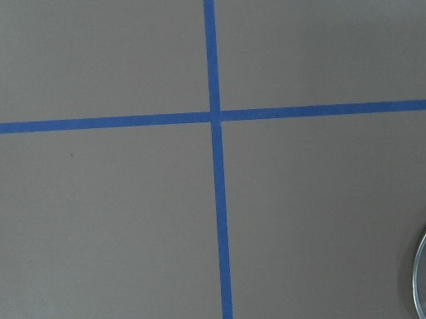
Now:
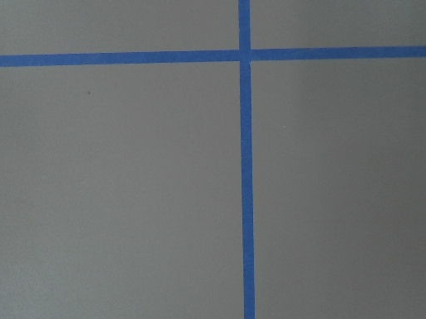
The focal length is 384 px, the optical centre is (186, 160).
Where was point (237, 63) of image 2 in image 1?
[209, 123]
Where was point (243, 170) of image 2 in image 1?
[218, 223]
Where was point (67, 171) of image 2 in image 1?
[53, 229]
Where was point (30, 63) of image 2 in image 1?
[16, 130]
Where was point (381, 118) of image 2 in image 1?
[346, 170]
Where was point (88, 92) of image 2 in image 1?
[71, 155]
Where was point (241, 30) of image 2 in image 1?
[211, 93]
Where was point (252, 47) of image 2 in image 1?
[222, 109]
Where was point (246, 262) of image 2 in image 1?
[225, 310]
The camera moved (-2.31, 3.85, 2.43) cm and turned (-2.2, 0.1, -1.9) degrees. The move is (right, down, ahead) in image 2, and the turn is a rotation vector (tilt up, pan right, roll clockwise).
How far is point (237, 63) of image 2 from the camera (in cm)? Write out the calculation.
Match in image 1: (209, 123)
Lens distortion: small
With the camera's turn undone = (209, 123) rotated by (2.2, -0.1, 1.9) degrees = (210, 109)
Parallax in y = 109 - 63 = 46 px
Pixels from centre = 109 - 160 = -51 px
Depth = (focal length * move down - pixels from centre * move ahead) / parallax = (384 * 3.85 - (-51) * 2.43) / 46 = (1478.4 - (-123.93)) / 46 = 1602.33 / 46 = 34.8 cm
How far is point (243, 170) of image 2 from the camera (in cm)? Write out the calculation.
Match in image 1: (218, 223)
Lens distortion: small
With the camera's turn undone = (218, 223) rotated by (2.2, -0.1, 1.9) degrees = (215, 209)
Parallax in y = 209 - 170 = 39 px
Pixels from centre = 209 - 160 = 49 px
Depth = (focal length * move down - pixels from centre * move ahead) / parallax = (384 * 3.85 - 49 * 2.43) / 39 = (1478.4 - 119.07) / 39 = 1359.33 / 39 = 34.9 cm
